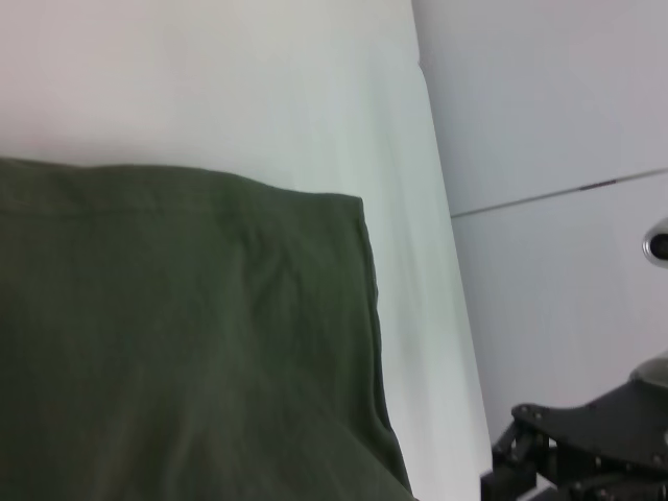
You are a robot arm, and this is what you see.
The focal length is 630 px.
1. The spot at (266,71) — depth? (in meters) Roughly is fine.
0.41 m
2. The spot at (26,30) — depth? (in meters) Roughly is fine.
0.23 m
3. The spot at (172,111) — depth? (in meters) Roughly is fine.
0.30 m
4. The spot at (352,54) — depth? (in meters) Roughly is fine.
0.58 m
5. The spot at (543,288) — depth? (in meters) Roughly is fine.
0.80 m
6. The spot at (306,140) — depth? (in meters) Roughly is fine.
0.44 m
